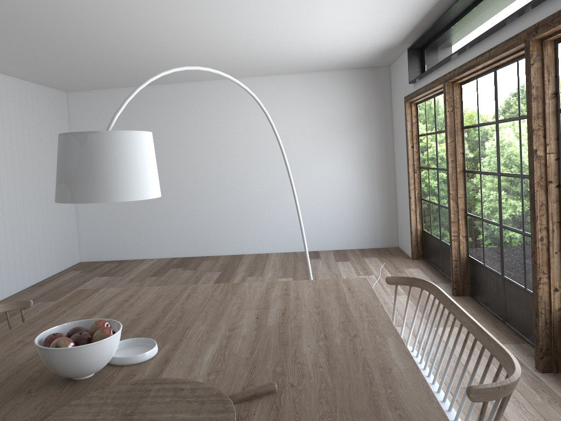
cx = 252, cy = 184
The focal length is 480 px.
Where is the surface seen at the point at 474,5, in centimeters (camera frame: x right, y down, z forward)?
(196, -159, 428)

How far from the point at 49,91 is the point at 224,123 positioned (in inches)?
108

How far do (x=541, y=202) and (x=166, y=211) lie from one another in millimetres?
5855

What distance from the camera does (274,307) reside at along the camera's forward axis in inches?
99.4

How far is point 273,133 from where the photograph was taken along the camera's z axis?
7.74 m

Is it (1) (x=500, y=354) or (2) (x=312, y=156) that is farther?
(2) (x=312, y=156)

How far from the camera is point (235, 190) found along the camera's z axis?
7.85 metres

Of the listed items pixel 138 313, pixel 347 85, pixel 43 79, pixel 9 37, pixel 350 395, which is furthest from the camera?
pixel 347 85

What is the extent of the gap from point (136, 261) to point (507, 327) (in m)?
5.59

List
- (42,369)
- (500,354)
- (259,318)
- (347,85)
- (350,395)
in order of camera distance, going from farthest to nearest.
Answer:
(347,85), (259,318), (42,369), (500,354), (350,395)

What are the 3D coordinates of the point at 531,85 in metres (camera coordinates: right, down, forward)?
(1.78, -0.64, 3.10)

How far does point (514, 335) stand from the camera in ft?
12.6

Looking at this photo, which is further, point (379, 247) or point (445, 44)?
point (379, 247)

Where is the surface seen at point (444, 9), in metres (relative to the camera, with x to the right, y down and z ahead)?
(1.84, -1.68, 4.66)

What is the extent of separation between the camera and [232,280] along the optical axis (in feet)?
20.4

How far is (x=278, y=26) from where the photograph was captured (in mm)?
4857

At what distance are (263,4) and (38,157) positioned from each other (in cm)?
445

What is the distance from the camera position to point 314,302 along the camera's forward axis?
2.56 meters

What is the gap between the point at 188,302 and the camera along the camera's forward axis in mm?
2708

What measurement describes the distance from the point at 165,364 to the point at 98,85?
6496 millimetres

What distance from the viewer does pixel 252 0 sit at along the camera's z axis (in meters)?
4.02

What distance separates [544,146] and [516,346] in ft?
5.09

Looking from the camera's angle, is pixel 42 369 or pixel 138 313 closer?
pixel 42 369
